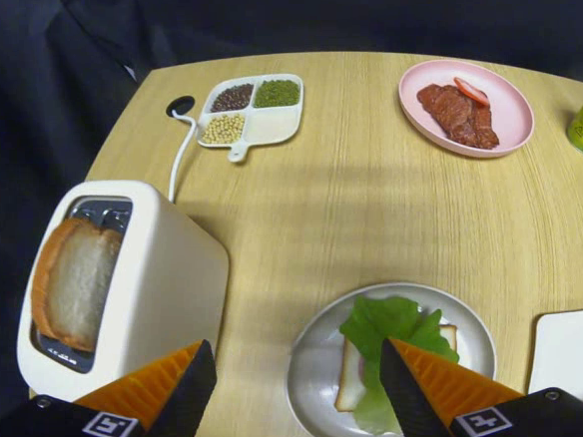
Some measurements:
Question: Of the round wooden table at (368,204) and the cream toaster at (154,283), which is a longer way from the camera?
A) the cream toaster
B) the round wooden table
Answer: B

Question: How far into the scene is the round grey plate at (316,363), counting from the camera?
A) 18.2 cm
B) 29.0 cm
Answer: B

Question: Any idea how far the round wooden table at (368,204) is from the cream toaster at (154,283)?
A) 18.6 cm
B) 26.7 cm
Answer: B

